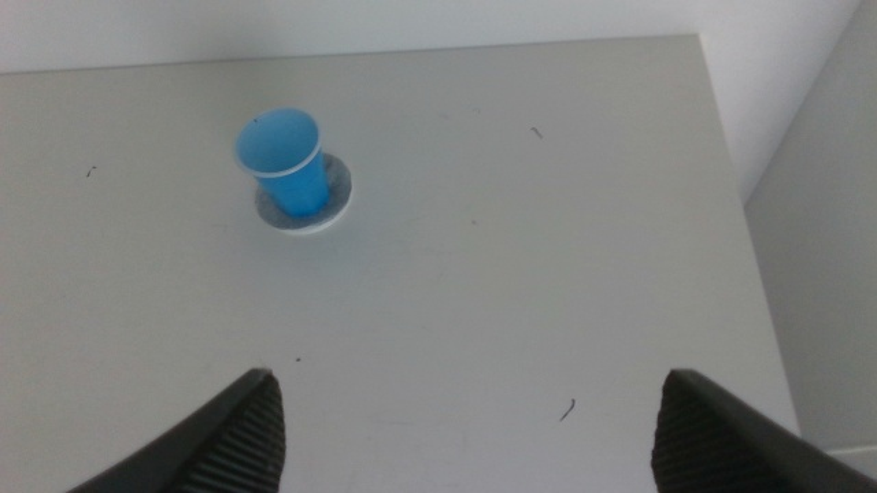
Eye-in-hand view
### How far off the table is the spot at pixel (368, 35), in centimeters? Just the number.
2.6

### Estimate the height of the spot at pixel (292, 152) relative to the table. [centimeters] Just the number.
7.1

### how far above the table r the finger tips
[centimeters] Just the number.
33.2

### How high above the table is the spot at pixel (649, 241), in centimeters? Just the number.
0.0

